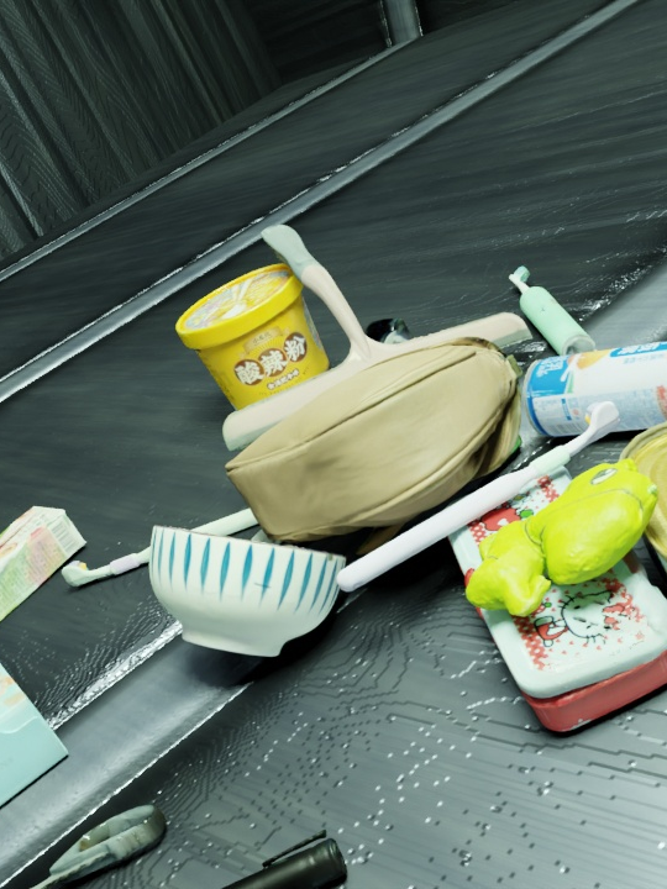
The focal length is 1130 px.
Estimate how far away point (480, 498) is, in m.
0.630
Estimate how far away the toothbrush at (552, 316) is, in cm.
93.1
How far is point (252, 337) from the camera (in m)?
0.954
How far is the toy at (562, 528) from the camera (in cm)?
54.9
